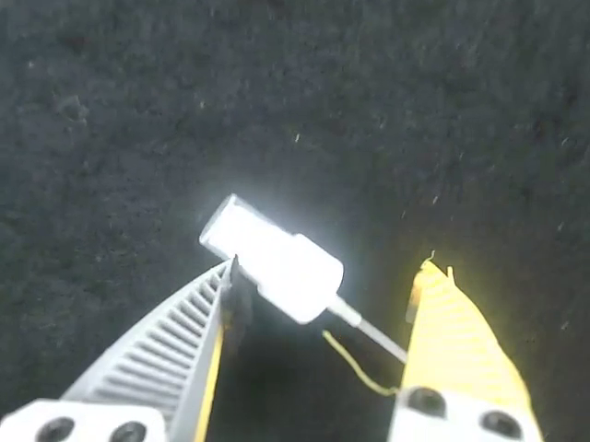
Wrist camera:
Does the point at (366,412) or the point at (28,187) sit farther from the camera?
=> point at (366,412)
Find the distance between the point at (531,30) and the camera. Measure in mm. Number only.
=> 148
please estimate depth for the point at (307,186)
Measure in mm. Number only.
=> 139
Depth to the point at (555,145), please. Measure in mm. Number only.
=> 157
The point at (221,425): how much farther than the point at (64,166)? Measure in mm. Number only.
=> 22
